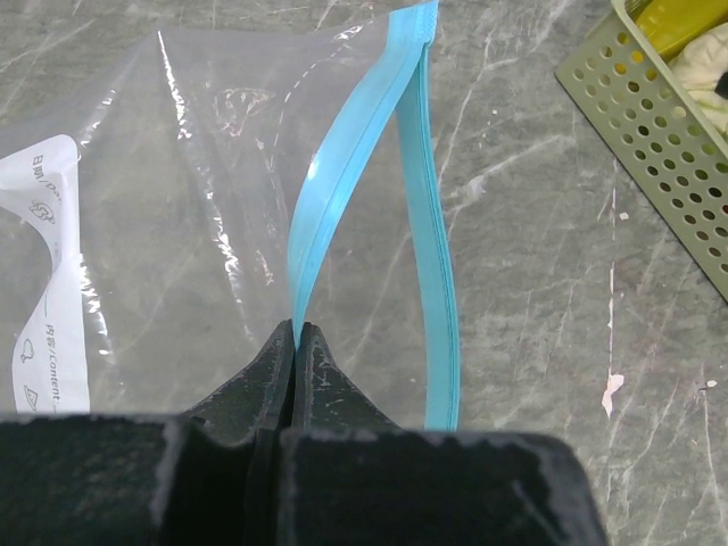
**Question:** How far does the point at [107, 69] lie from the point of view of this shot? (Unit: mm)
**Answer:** Approximately 323 mm

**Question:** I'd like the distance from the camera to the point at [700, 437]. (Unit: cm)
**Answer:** Approximately 38.5 cm

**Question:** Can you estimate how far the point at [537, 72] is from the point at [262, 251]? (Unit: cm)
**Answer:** Approximately 25.5 cm

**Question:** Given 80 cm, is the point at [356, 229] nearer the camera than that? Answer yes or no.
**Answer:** Yes

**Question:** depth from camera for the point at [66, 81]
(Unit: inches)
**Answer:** Approximately 12.5 in

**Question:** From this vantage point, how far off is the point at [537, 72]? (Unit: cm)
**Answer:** Approximately 39.2 cm

